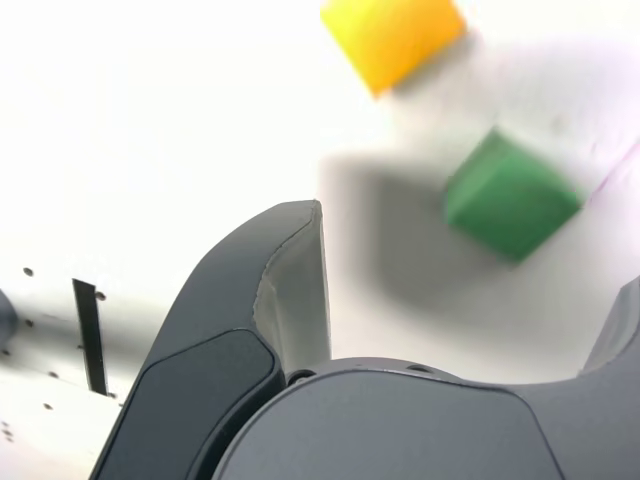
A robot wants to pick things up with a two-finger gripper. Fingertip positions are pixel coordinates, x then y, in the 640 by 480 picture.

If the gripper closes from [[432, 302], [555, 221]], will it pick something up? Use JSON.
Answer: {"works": false, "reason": "slips"}

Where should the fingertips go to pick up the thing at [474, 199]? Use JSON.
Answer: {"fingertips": [[460, 245], [538, 106]]}

